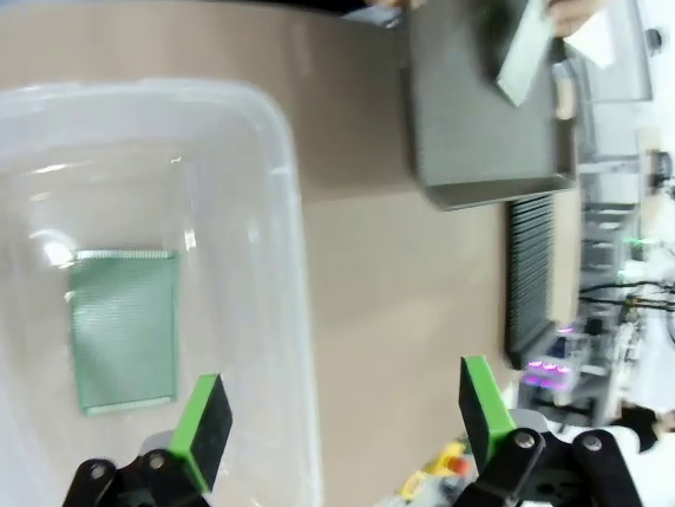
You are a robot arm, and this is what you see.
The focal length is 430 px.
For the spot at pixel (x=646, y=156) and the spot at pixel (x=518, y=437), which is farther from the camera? spot at pixel (x=646, y=156)
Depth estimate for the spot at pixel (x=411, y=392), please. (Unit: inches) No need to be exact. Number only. 21
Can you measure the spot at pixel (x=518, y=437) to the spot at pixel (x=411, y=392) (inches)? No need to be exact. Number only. 18
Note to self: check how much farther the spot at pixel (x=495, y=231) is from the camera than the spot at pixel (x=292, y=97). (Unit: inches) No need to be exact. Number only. 11
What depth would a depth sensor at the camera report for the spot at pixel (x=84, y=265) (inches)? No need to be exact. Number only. 10
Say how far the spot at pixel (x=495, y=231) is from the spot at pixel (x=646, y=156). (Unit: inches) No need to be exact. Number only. 78
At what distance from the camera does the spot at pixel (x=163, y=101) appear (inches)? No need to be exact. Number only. 8
